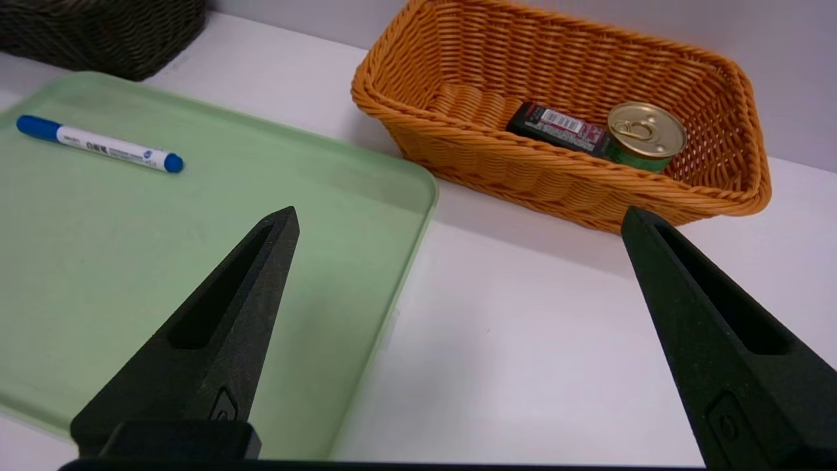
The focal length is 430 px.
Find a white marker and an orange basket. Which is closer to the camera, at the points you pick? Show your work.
White marker: at (36, 126), depth ≈ 35.0 cm
Orange basket: at (469, 57), depth ≈ 42.2 cm
Depths: 35.0 < 42.2
Closer: white marker
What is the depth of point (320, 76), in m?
0.449
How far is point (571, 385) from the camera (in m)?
0.276
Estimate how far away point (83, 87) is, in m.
0.399
